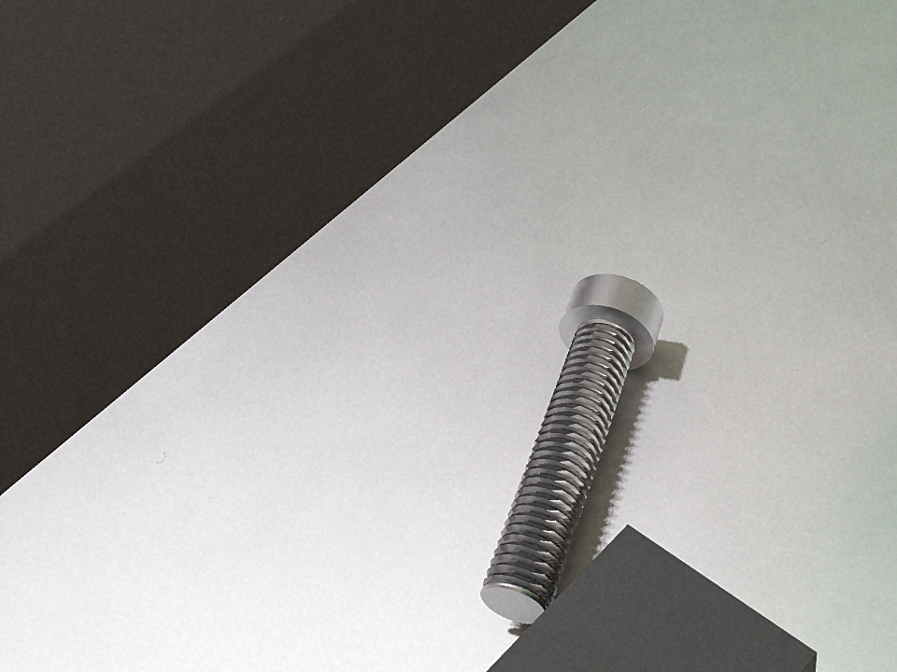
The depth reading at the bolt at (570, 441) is 26.8 centimetres.
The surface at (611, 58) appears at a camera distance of 39.7 centimetres.
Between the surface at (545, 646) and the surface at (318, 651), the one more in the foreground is the surface at (545, 646).
